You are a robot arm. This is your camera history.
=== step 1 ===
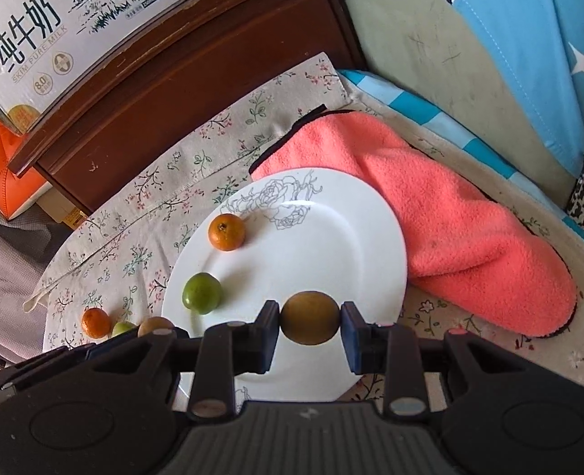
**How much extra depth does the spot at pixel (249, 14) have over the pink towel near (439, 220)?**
Roughly 11.7 cm.

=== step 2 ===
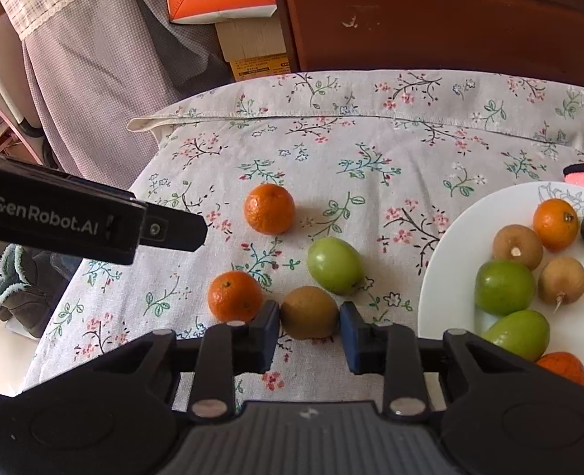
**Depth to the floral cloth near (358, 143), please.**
Roughly 27.1 cm.

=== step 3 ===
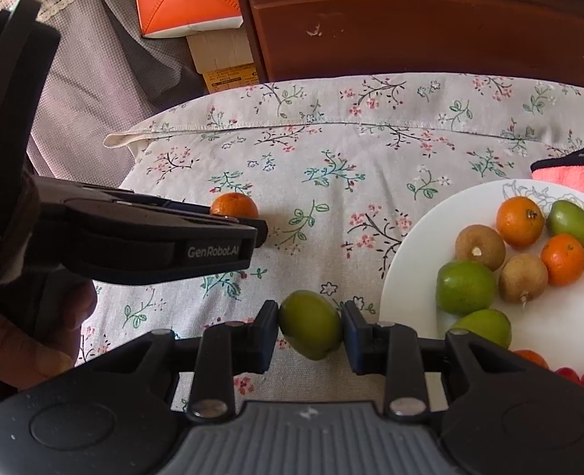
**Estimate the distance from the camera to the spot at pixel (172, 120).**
Roughly 34.8 cm.

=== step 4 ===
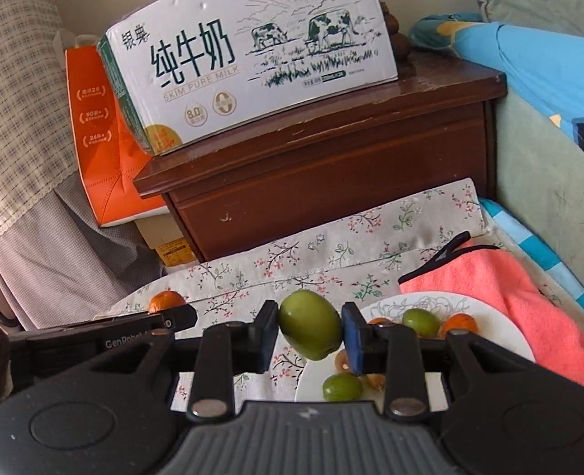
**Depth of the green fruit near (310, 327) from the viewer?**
Roughly 12.6 cm.

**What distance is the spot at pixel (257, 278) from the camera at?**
Roughly 43.4 cm.

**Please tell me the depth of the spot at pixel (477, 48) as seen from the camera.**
Roughly 35.8 cm.

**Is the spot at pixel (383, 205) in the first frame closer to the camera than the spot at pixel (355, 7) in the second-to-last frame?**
Yep.

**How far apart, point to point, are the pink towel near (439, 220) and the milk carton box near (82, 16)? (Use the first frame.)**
Roughly 44.8 cm.

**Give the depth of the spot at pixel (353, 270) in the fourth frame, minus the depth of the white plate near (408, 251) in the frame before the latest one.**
22.1 cm.

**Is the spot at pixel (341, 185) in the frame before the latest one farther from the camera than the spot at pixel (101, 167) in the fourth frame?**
Nope.

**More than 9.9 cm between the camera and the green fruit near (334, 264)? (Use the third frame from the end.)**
Yep.

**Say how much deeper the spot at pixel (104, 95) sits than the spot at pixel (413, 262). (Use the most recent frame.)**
Roughly 11.0 cm.

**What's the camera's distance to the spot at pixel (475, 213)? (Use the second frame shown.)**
Roughly 18.4 cm.

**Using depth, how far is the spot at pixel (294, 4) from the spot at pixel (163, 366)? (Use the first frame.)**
Roughly 39.6 cm.

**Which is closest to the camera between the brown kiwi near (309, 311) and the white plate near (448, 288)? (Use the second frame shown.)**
The brown kiwi.

